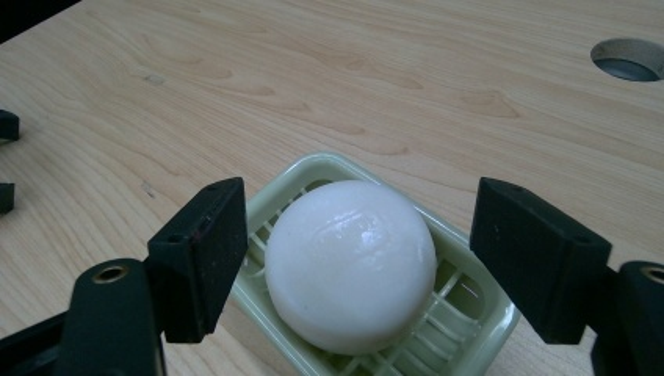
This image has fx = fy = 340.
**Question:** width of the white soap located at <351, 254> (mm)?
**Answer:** It's about 63 millimeters across.

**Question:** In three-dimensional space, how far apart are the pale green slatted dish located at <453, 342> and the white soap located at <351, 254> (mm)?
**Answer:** It comes to 55 millimeters.

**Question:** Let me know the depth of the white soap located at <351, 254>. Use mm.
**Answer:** It's about 123 millimeters away.

